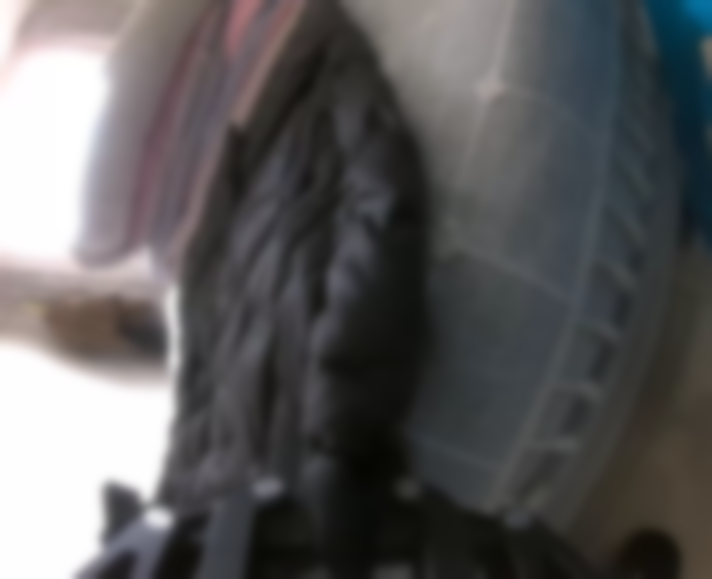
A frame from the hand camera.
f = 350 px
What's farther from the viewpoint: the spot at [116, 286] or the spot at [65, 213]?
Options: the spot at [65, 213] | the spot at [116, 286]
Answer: the spot at [116, 286]
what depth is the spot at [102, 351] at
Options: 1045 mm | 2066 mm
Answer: 2066 mm
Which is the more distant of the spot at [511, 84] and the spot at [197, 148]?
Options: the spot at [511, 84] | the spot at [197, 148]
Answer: the spot at [197, 148]
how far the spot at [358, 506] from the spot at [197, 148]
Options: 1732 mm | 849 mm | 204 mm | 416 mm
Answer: 849 mm
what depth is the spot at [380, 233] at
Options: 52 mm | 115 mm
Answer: 115 mm
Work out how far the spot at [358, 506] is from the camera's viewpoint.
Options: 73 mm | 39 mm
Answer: 73 mm
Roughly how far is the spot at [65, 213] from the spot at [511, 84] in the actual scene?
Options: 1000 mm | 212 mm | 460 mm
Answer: 1000 mm
